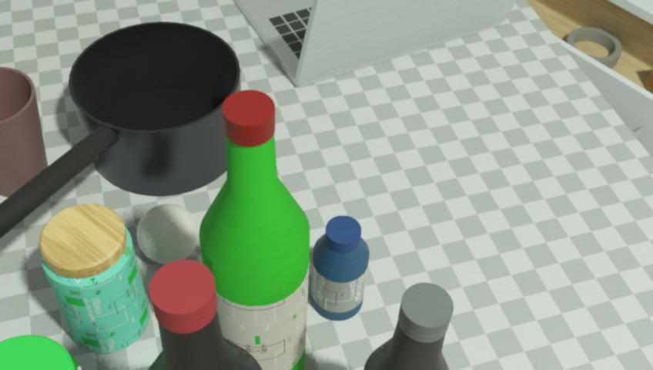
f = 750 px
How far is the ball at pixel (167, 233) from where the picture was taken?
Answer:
approx. 67.6 cm
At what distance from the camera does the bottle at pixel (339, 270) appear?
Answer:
approx. 62.5 cm
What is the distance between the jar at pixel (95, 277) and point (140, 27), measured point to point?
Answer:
approx. 33.7 cm
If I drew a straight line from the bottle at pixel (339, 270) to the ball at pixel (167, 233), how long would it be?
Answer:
approx. 16.5 cm
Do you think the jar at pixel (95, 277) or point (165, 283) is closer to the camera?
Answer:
point (165, 283)
